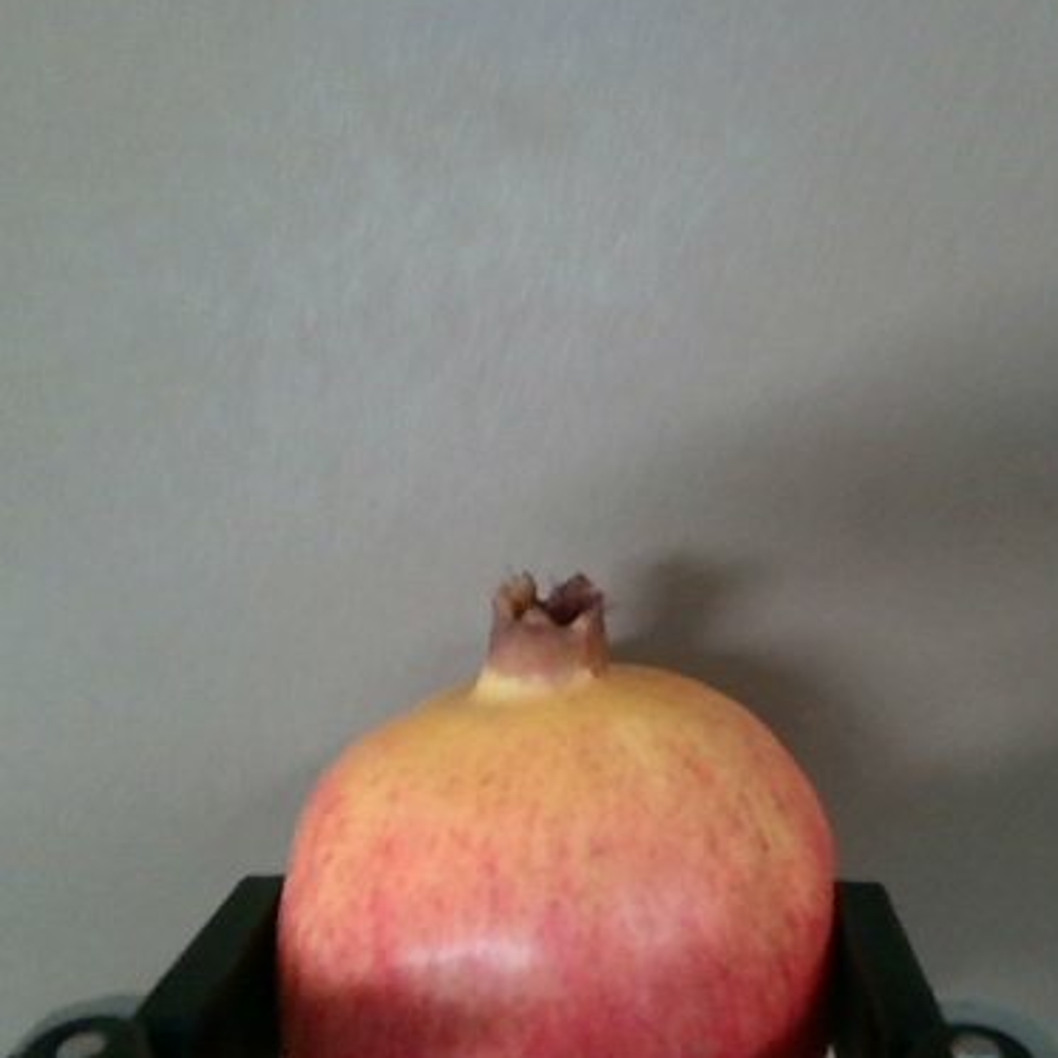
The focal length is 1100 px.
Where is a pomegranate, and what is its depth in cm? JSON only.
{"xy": [557, 928], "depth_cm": 11.2}
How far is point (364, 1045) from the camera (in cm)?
11.4
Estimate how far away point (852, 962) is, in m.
0.130
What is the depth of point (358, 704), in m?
0.192
